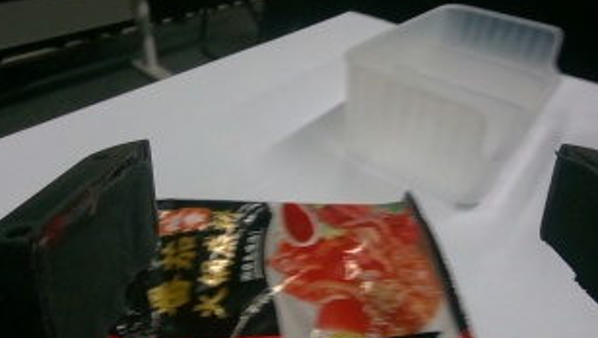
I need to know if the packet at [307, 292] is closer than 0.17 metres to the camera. Nope
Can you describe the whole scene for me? A black, red and yellow food packet sits in the foreground between two dark gripper fingers. Behind it, a translucent plastic container stands on a white table, and the background is dark.
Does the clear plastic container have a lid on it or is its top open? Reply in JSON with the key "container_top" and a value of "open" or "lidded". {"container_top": "open"}
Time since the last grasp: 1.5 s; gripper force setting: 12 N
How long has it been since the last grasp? 1.5 s
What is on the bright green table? The table is white, not green, and it has a translucent plastic container on it.
